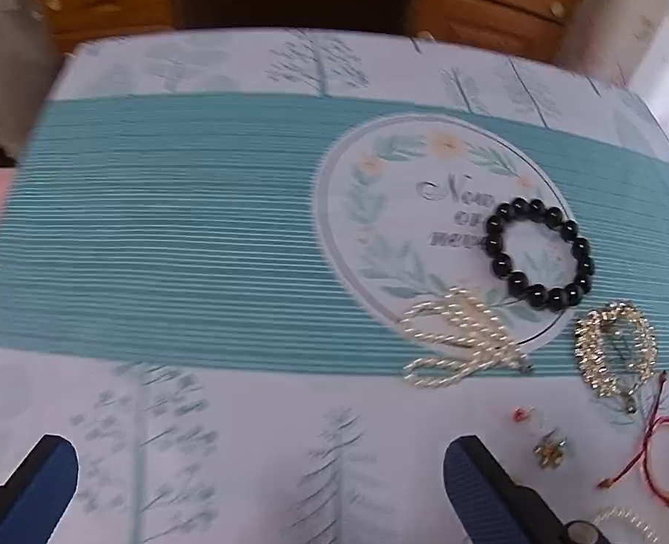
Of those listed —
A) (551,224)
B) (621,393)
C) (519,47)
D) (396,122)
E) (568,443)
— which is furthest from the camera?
(519,47)

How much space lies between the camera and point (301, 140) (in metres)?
0.334

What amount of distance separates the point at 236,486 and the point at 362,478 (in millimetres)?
66

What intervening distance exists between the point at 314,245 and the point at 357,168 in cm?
7.7

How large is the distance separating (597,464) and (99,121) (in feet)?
1.478

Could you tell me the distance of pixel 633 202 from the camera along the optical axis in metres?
0.361

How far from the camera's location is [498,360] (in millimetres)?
263

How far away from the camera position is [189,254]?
10.72 inches

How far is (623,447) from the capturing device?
242 mm

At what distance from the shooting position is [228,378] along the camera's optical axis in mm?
237

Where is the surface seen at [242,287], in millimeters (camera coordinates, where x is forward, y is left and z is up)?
(266, 55, -9)

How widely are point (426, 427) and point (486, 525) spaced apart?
154mm

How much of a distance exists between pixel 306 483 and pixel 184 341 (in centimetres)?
10.4

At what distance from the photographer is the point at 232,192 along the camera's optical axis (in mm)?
301

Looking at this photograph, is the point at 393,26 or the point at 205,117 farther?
the point at 393,26

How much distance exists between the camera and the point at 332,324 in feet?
0.857

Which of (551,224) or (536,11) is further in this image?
(536,11)

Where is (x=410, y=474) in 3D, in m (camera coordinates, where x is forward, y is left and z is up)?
(0.223, -0.043, -0.106)

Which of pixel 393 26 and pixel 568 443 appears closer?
pixel 568 443

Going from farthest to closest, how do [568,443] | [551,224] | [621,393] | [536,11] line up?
[536,11] → [551,224] → [621,393] → [568,443]

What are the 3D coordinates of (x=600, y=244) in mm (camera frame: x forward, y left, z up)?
(324, -219, 25)

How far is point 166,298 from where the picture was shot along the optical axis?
25.6 cm

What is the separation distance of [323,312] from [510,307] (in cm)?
12.6
